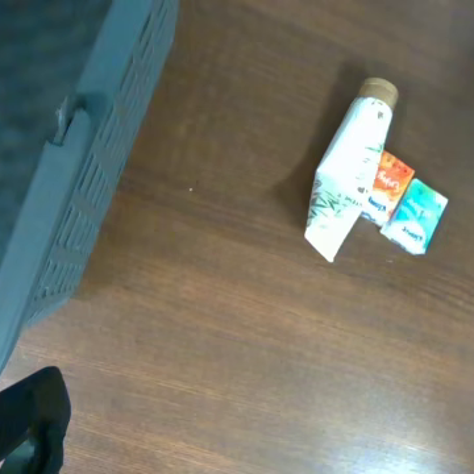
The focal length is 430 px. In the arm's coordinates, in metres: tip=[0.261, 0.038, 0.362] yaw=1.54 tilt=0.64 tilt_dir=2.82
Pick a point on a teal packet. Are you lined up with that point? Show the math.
Teal packet: at (410, 228)
Where the gripper would land, going straight down: (208, 320)
Offset right in the image: about 0.222 m
Offset up in the image: about 0.106 m
Image right, in the arm's axes = (cos(yaw), sin(yaw)) = (cos(1.54), sin(1.54)) = (0.031, 1.000)
Image up, in the arm's axes = (-sin(yaw), cos(yaw)) = (-1.000, 0.031)
Move = offset right * image right + offset up * image up = 0.222 * (0.031, 1.000) + 0.106 * (-1.000, 0.031) = (-0.099, 0.225) m
Target = tip + move = (0.261, 0.038) + (-0.099, 0.225) = (0.162, 0.263) m
Length of the move = sqrt((-0.099)^2 + 0.225^2) = 0.246 m
Lined up (within 0.02 m)? 0.246 >= 0.02, so no
